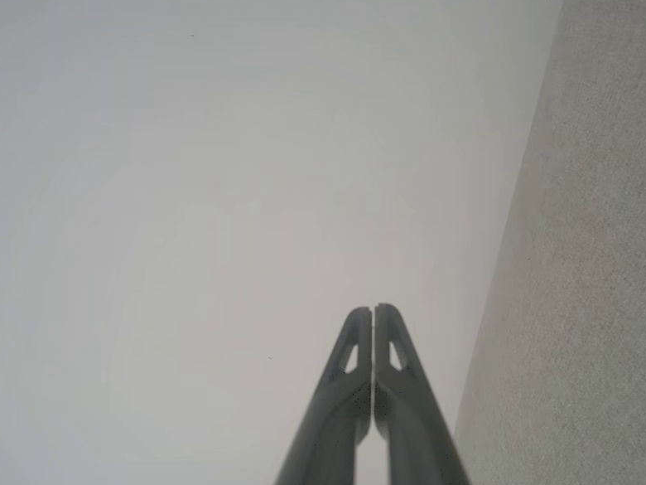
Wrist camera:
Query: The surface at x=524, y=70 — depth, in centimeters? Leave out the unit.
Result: 47.8
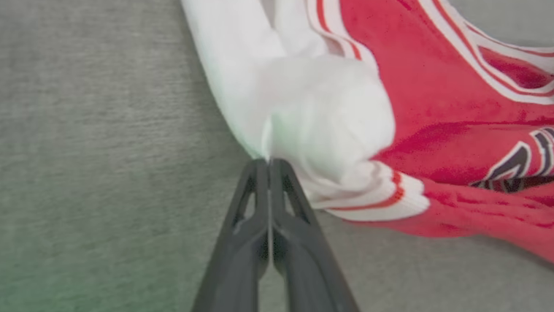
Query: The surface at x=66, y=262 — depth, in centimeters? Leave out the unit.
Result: 13.0
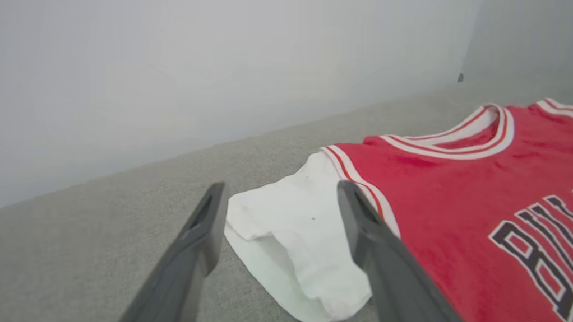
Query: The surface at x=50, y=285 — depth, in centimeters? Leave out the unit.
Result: 21.0
